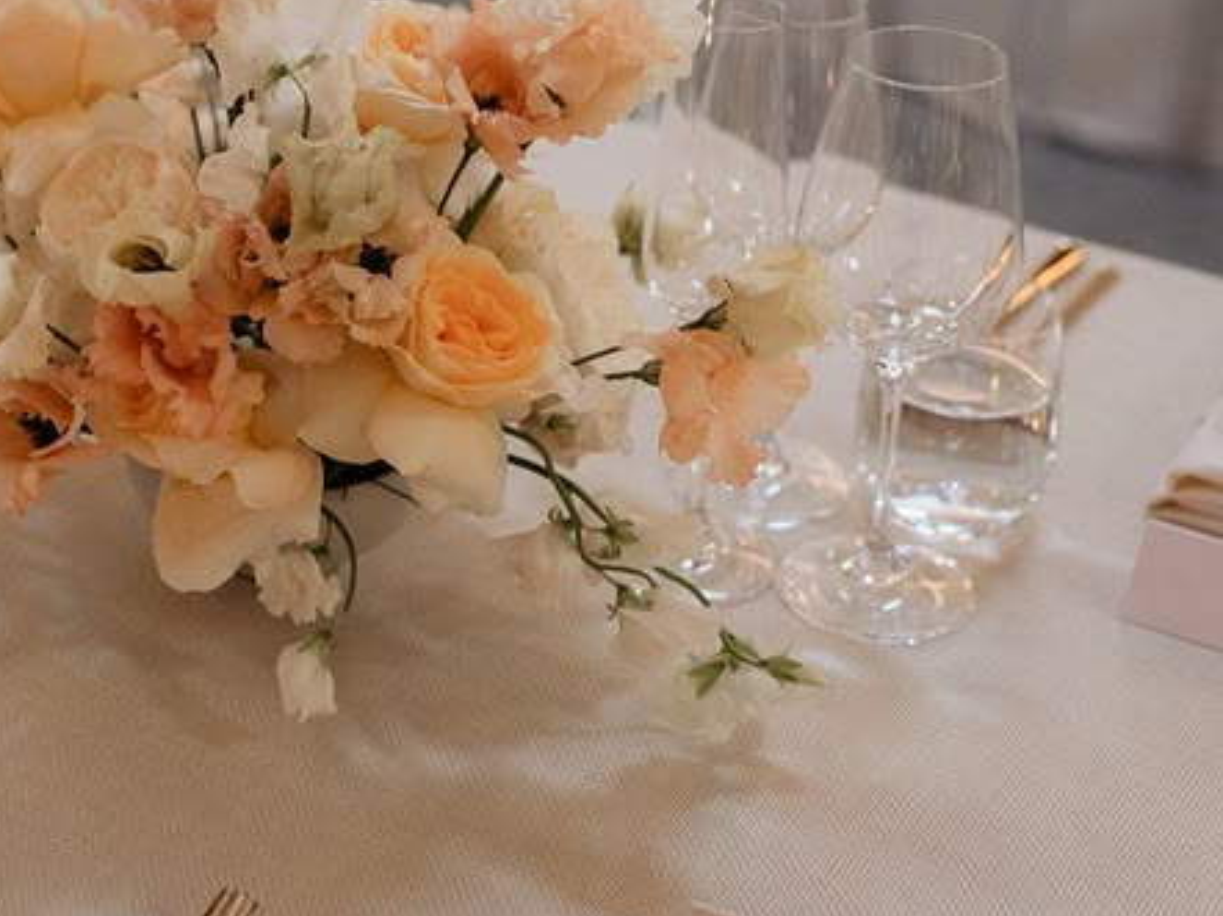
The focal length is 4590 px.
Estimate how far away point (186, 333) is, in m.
1.44
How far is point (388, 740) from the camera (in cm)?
152.7
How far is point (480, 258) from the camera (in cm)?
144.5
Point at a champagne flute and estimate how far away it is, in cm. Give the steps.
Location: (906, 289)
Opposite edges: (870, 635), (931, 26)
Size in the image = sqrt((931 - 870)^2 + (635 - 26)^2) = 612 px
True size ≈ 20.8 cm
Distance = focal length * true size / size in the image = 4590 * 20.8 / 612 = 156.0 cm
